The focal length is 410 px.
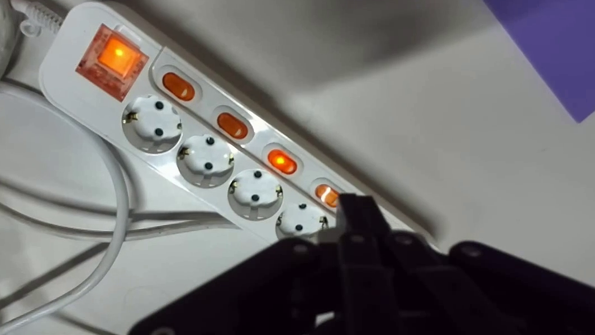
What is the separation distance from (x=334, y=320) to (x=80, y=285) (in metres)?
0.296

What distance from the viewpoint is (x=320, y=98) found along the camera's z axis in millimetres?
302

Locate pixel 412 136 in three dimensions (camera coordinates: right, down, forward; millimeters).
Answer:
(87, -24, 315)

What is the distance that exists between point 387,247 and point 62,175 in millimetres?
283

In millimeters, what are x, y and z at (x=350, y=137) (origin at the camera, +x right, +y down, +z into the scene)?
(40, -23, 314)

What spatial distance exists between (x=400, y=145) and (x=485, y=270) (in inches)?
8.26

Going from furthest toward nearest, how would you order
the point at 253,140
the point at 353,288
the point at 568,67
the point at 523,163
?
the point at 523,163 → the point at 568,67 → the point at 253,140 → the point at 353,288

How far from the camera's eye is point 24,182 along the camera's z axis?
315 mm

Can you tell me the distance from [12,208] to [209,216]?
15.8cm

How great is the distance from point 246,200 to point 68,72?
0.143 meters

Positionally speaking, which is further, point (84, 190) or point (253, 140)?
point (84, 190)

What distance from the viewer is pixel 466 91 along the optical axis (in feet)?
1.003

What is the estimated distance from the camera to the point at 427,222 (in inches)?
13.45

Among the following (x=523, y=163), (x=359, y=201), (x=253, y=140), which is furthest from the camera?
(x=523, y=163)

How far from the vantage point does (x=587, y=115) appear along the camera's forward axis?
31.8 cm

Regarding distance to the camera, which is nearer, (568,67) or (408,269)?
(408,269)

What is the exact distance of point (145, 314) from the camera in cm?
36.3

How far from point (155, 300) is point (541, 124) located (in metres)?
0.349

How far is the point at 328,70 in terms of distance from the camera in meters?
0.296

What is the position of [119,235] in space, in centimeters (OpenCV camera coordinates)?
(-13.6, 5.2, 30.8)

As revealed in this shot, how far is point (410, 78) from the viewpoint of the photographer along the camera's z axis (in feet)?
0.986

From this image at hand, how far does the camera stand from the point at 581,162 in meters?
0.331

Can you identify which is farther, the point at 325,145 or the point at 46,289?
the point at 46,289
